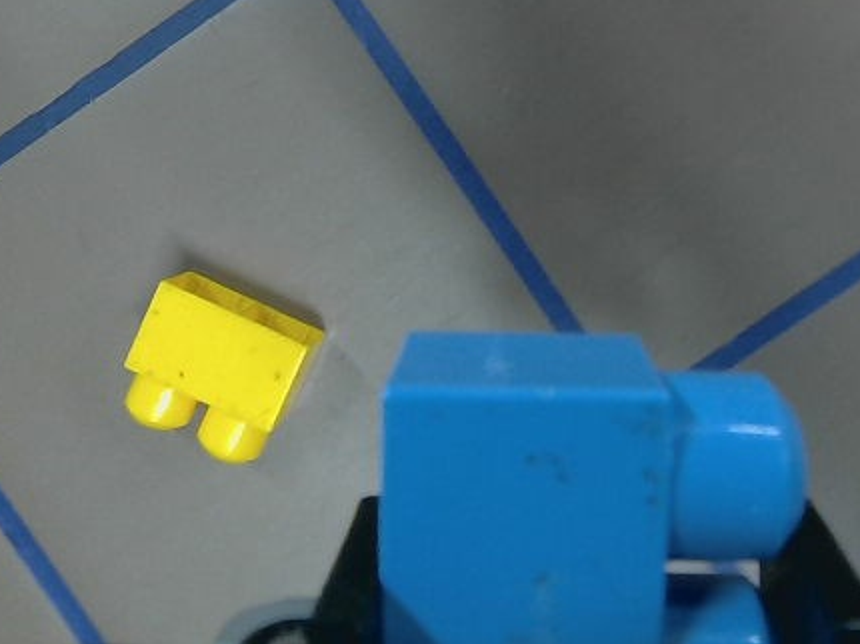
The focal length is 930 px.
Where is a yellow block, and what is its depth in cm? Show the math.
Pixel: (215, 349)
Opposite edges: (138, 334), (287, 402)
Apparent size = sqrt((287 - 138)**2 + (402 - 334)**2) = 164 px
Real size ~ 6.2 cm
Distance = focal length * real size / apparent size = 930 * 6.2 / 164 = 35.2 cm
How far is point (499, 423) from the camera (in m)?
0.118
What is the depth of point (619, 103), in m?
0.381
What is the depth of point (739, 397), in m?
0.130
